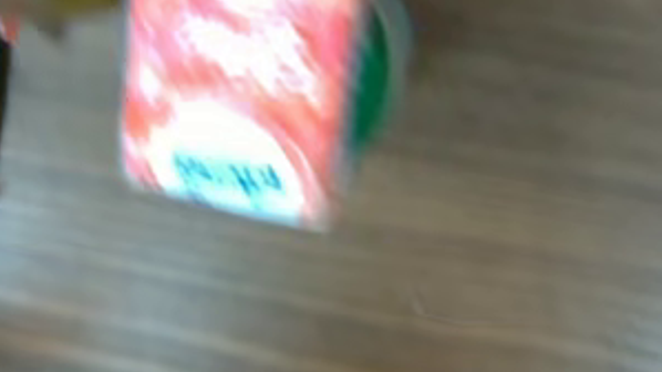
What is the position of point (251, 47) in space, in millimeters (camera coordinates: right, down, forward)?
(-18, -31, 161)

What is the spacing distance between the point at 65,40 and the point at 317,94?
0.560 ft

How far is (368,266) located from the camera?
0.296 m

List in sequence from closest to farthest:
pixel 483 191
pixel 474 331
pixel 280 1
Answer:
pixel 280 1 → pixel 483 191 → pixel 474 331

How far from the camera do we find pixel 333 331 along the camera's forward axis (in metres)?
0.310

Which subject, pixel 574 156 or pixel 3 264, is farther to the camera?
pixel 3 264

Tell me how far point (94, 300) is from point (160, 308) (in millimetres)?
33

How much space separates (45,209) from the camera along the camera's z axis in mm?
321

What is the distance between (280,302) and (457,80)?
121mm

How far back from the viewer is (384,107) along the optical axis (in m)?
0.218

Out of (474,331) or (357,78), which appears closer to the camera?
(357,78)

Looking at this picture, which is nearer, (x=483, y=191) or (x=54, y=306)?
(x=483, y=191)

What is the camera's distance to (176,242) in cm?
31.2

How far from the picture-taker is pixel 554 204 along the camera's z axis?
0.272m

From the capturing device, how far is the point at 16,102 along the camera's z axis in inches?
12.03

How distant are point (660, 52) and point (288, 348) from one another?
0.190 m

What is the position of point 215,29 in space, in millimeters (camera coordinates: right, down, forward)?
(-26, -36, 162)

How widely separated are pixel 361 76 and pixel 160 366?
210 millimetres

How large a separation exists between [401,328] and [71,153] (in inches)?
6.27

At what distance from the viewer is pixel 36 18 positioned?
18.4 centimetres

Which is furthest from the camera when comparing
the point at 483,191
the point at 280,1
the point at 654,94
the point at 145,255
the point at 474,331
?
the point at 145,255

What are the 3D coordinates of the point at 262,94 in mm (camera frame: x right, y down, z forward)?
(-16, -21, 165)

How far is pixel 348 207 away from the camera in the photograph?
0.289 metres
